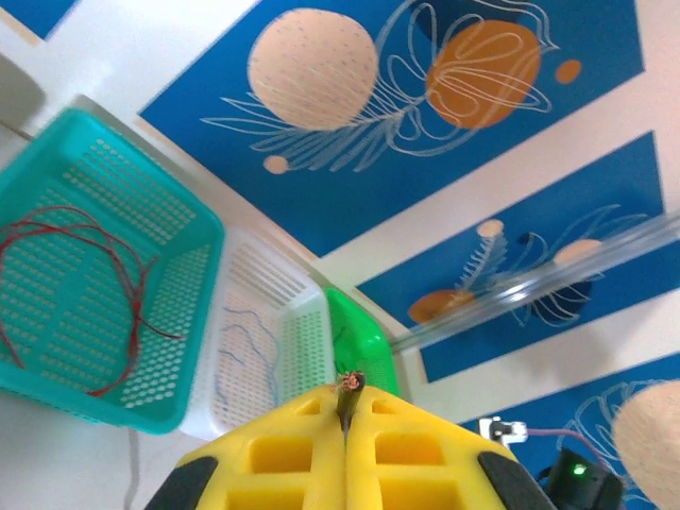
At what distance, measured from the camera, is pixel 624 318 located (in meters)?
0.846

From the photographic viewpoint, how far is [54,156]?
0.531 meters

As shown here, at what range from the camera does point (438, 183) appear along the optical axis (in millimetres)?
733

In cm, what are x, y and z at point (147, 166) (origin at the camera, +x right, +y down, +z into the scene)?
(-27.2, -12.4, 58.4)

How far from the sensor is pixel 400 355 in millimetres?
1109

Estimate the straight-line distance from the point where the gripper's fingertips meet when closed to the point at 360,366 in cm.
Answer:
93.0

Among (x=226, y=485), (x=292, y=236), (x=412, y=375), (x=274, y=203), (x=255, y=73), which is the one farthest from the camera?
(x=412, y=375)

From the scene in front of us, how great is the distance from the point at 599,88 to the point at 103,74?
70.7 cm

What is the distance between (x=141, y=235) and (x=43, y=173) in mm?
150

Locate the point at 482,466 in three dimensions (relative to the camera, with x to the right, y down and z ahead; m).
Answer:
(0.021, 0.031, 0.060)

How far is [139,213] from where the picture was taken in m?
0.620

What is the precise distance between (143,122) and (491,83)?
50.2cm

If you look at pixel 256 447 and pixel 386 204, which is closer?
pixel 256 447

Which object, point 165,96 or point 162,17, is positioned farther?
point 165,96

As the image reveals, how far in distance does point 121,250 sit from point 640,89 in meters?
0.818

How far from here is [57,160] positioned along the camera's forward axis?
543 mm

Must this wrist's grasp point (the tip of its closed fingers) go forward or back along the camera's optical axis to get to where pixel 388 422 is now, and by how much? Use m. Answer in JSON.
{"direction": "back", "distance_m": 0.020}

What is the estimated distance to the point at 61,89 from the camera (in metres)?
0.540

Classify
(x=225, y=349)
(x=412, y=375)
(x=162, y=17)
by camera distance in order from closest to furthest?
(x=162, y=17) < (x=225, y=349) < (x=412, y=375)

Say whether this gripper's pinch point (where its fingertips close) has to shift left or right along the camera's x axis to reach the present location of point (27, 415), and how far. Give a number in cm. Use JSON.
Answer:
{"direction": "left", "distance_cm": 31.6}

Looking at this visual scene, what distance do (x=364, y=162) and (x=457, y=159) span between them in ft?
0.515

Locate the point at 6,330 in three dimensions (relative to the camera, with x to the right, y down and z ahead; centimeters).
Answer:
(-34.8, 8.0, 43.1)

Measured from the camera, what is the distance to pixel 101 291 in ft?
1.782

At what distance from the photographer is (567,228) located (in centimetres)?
86.2

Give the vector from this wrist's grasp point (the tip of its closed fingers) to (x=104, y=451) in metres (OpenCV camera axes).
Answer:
(-0.263, 0.183, 0.365)

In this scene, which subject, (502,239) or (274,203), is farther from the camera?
(502,239)

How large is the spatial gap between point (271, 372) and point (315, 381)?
84 millimetres
